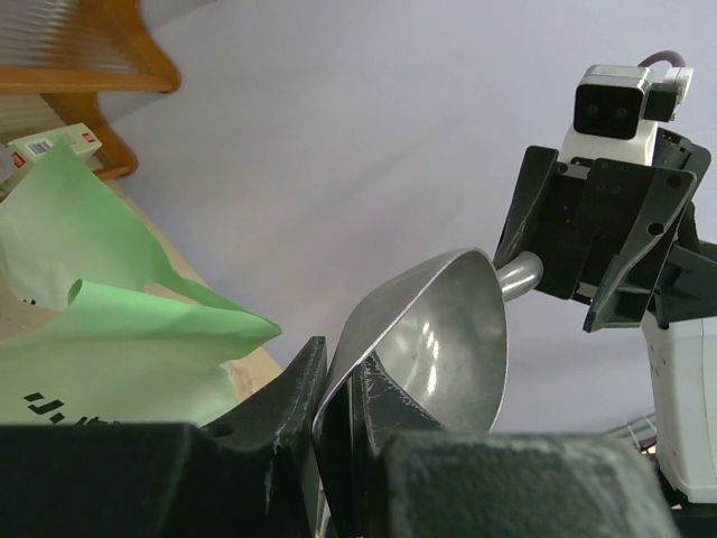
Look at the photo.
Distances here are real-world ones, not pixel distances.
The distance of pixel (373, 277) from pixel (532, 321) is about 10.5 inches.
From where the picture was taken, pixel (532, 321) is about 27.6 inches away.
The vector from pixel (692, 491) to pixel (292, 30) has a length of 26.5 inches.
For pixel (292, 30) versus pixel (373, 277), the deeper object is pixel (373, 277).
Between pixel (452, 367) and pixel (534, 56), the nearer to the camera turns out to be pixel (452, 367).
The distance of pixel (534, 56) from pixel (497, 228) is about 9.1 inches.
